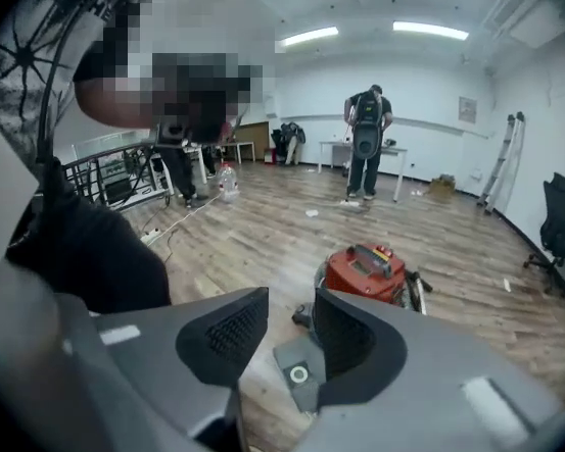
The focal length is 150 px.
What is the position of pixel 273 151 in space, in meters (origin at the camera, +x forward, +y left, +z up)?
(4.447, 0.309, 2.300)

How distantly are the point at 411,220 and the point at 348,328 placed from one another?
1.955m

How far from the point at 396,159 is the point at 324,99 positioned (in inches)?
96.85

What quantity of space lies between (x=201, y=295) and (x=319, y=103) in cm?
469.5

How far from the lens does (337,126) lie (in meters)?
3.435

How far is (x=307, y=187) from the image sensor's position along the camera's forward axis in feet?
8.112

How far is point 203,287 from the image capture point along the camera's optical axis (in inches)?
33.50

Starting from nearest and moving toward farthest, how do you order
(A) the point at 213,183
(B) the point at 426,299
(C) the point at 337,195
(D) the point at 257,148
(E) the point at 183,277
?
(B) the point at 426,299, (E) the point at 183,277, (C) the point at 337,195, (A) the point at 213,183, (D) the point at 257,148

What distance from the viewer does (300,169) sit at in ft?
12.119

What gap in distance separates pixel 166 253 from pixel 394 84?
5.094m

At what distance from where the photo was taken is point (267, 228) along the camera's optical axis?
1.404 m

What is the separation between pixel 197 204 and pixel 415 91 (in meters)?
5.017

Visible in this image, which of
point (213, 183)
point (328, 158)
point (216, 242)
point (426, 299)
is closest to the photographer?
point (426, 299)

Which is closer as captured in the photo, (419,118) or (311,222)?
(311,222)

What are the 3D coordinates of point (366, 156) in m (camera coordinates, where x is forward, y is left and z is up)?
(1.631, -1.031, 0.854)

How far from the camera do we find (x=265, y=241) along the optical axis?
4.062 ft

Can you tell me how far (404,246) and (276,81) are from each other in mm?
5315

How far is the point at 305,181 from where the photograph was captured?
2781mm

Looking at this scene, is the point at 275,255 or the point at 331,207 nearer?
the point at 275,255

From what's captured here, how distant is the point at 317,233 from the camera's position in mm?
1315

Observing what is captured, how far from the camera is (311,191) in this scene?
227.2cm

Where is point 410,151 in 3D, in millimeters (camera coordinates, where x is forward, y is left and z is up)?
(2800, -3116, 1797)

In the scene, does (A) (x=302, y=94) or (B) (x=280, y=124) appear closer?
(A) (x=302, y=94)
